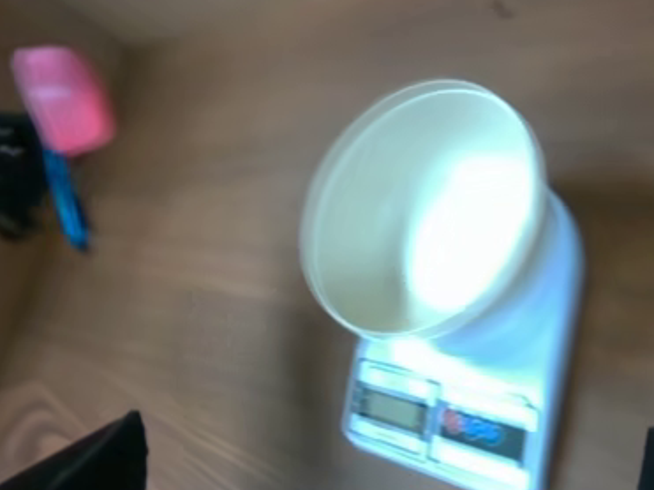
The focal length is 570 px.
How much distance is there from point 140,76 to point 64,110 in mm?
575

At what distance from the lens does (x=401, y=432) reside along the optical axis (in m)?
0.398

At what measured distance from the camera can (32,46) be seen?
920 millimetres

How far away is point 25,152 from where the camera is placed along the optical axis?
434mm

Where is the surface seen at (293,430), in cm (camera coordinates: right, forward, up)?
(-2.6, 49.1, -15.7)

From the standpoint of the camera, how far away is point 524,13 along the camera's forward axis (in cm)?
46.5

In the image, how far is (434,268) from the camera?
1.296 ft

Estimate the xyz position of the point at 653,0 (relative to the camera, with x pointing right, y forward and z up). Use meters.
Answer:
(0.239, 0.387, 0.179)

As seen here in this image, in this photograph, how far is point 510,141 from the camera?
0.344 m

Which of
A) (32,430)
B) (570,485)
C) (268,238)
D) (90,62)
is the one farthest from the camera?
(90,62)

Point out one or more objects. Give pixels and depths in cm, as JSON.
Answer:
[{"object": "bowl", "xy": [427, 205], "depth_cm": 41.5}]

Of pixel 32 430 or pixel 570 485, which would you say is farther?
pixel 32 430

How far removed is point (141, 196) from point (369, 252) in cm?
48.5

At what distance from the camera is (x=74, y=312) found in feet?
2.717

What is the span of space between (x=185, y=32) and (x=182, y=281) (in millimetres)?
421

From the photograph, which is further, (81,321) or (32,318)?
(32,318)

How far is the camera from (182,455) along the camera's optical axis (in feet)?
1.901

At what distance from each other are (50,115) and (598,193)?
0.379m
